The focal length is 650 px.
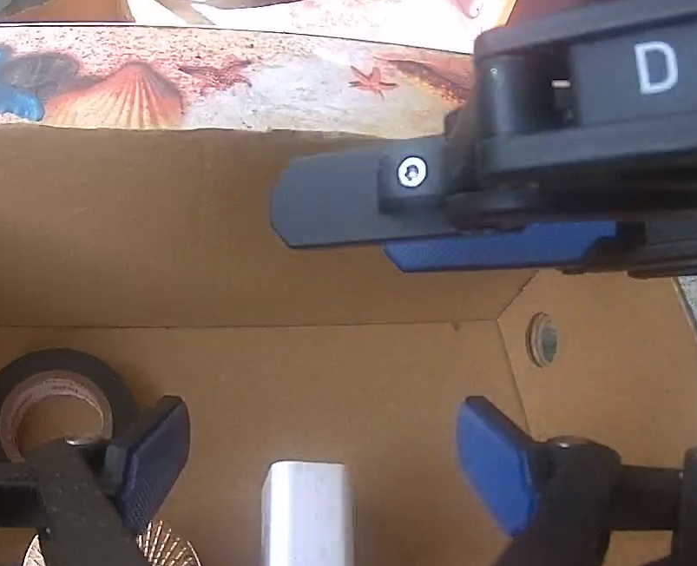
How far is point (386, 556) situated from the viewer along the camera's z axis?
0.252 metres

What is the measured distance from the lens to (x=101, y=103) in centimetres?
35.9

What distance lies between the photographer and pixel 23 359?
0.243 meters

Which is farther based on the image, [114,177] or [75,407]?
[75,407]

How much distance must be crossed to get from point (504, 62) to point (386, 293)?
8.64 inches

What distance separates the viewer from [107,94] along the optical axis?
1.198ft

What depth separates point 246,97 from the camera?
0.389 m

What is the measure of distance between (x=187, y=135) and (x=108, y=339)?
119 mm

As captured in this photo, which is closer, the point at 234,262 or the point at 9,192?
the point at 9,192

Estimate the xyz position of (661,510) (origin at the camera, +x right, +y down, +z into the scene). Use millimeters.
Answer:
(46, 33, 82)

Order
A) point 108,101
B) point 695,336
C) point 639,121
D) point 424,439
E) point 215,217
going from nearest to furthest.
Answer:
point 639,121, point 695,336, point 215,217, point 424,439, point 108,101

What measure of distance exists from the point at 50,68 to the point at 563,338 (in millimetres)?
340

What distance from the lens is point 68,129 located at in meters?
0.187

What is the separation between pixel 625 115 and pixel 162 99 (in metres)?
0.352

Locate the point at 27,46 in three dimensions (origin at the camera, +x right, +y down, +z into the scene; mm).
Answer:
(-214, -157, 375)

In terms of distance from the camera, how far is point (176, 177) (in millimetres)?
212

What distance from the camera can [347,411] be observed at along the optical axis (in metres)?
0.284

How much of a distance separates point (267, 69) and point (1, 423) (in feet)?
0.925

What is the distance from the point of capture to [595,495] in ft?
0.276

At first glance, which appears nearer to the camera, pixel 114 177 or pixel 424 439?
pixel 114 177

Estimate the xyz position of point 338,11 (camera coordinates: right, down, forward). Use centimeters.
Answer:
(-1.7, -59.0, 133.0)

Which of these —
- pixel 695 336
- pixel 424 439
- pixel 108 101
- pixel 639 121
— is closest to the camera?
pixel 639 121

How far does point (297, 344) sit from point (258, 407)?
3.7 cm
